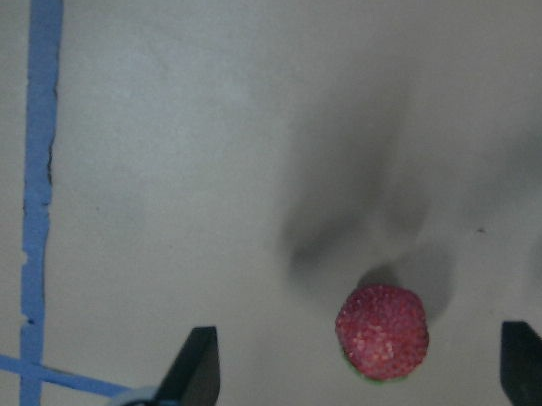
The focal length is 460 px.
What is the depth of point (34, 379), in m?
0.203
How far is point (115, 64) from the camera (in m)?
0.144
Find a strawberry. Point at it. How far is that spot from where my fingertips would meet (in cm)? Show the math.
Where the fingertips would meet: pixel (356, 334), depth ~ 16.0 cm
Strawberry: pixel (381, 321), depth ~ 15.0 cm
Forward = object depth - fingertip depth = 15.0 - 16.0 = -1.0 cm
Right of the fingertips ~ 0.7 cm
Down from the fingertips ~ -0.8 cm
Distance = sqrt(forward**2 + right**2 + down**2) = sqrt((-1.0)**2 + 0.7**2 + (-0.8)**2) = 1.5 cm
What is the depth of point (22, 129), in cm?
15.4
